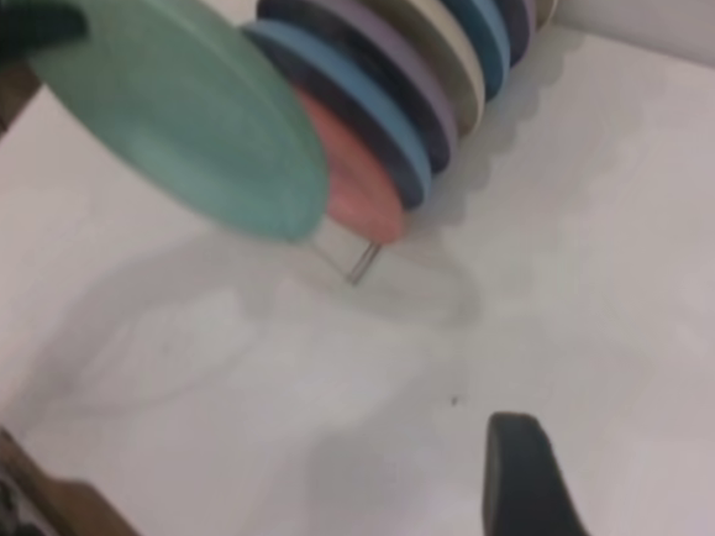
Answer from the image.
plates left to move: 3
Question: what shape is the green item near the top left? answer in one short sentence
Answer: it's round and fairly flat, like a disc.

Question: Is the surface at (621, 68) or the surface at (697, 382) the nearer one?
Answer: Pretty sure it's the surface at (697, 382).

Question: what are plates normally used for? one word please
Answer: eating

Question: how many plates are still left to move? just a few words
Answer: 3 plates left

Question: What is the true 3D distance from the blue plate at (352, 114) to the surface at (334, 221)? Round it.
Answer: It comes to 8 inches.

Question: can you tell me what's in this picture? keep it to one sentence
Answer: a row of colorful plates stands on edge in a rack on a white surface, with a green one in front and dark gripper parts at the edges of the view.

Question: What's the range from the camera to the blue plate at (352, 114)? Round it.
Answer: Close to 20 inches.

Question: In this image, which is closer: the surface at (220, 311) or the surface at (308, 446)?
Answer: Should be the surface at (308, 446).

